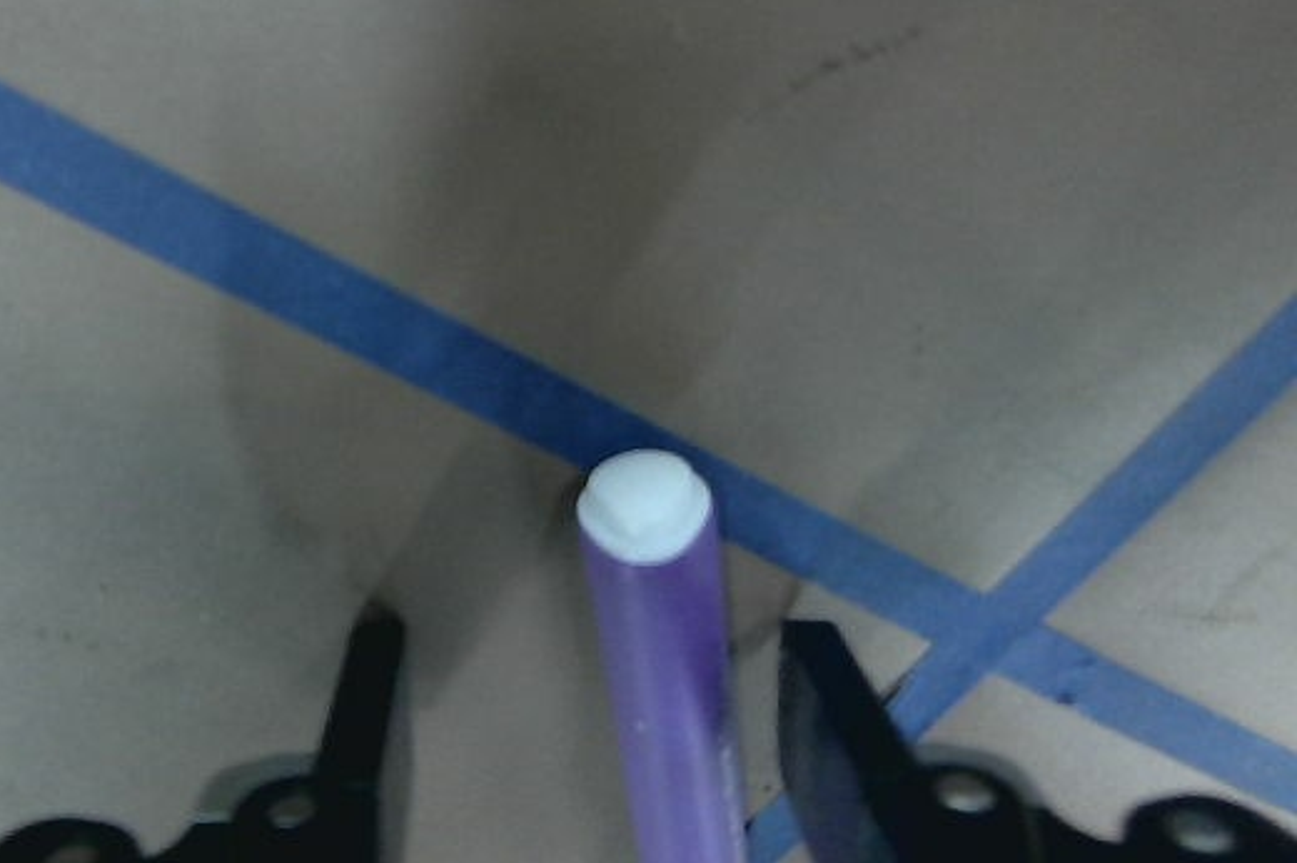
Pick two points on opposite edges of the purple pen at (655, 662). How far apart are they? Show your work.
True size: about 1.5 cm
Opposite edges: (607, 670), (727, 651)
Size in the image = sqrt((727 - 607)^2 + (670 - 651)^2) = 121 px
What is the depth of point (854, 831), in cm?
12.3
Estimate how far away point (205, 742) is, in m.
0.158
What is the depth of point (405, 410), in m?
0.134
